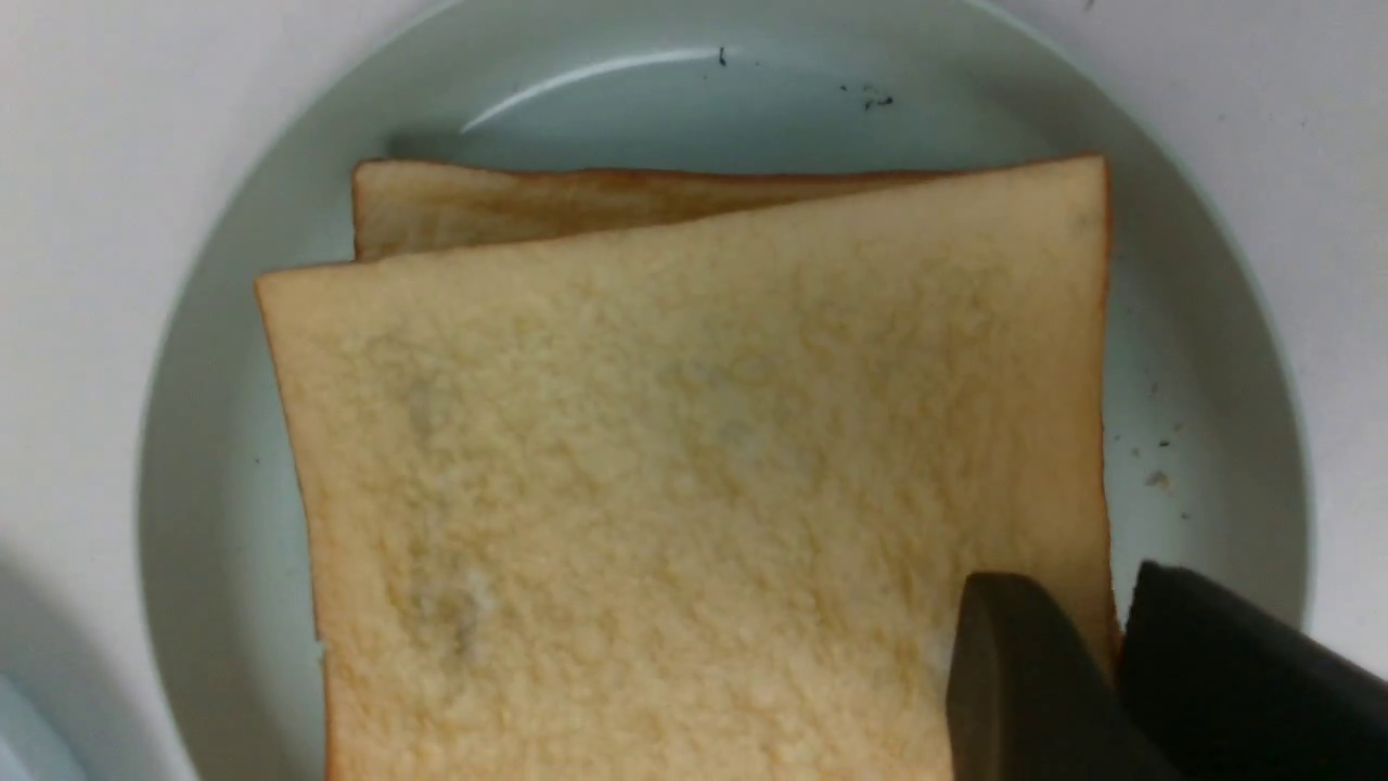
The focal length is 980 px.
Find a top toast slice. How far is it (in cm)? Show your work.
Pixel: (695, 488)
Edges: (297, 472), (1102, 468)
Apparent size = √((1102 - 297)² + (472 - 468)²) = 805 px
Actual size ≈ 11.0 cm
Distance from the camera = focal length · actual size / apparent size = 980 · 11.0 / 805 = 13.4 cm
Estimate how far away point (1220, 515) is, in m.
0.161
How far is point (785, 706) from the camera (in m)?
0.134
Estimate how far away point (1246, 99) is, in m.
0.171
